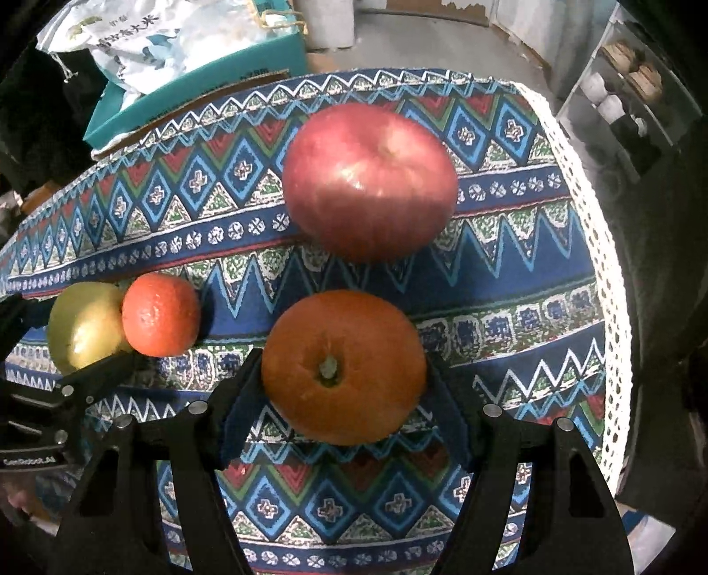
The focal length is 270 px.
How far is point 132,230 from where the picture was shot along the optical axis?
156 millimetres

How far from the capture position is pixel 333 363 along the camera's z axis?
0.08m

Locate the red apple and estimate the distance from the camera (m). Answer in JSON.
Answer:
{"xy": [369, 181], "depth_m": 0.085}

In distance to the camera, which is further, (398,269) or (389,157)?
(398,269)

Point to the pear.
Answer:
[82,327]

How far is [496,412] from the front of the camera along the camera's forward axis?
70 millimetres

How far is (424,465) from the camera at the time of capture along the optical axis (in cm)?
11.4

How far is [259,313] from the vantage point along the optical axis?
14.3 centimetres

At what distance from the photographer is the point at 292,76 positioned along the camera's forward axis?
280 millimetres

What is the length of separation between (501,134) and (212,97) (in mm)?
341

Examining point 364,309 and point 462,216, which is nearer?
point 364,309

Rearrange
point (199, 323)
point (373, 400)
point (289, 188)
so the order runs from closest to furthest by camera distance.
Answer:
point (373, 400), point (289, 188), point (199, 323)

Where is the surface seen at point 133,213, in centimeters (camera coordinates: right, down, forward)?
(-15.5, -5.4, 15.4)

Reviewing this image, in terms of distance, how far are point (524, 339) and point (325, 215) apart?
11.3 centimetres

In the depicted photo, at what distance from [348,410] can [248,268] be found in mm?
101

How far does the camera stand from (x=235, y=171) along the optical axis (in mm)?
155

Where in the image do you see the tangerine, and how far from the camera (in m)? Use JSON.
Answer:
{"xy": [159, 315], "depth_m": 0.107}

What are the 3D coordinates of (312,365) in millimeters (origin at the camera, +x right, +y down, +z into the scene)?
(-10, 25, 83)

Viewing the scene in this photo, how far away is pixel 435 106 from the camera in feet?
0.46

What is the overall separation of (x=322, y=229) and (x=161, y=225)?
13.3cm
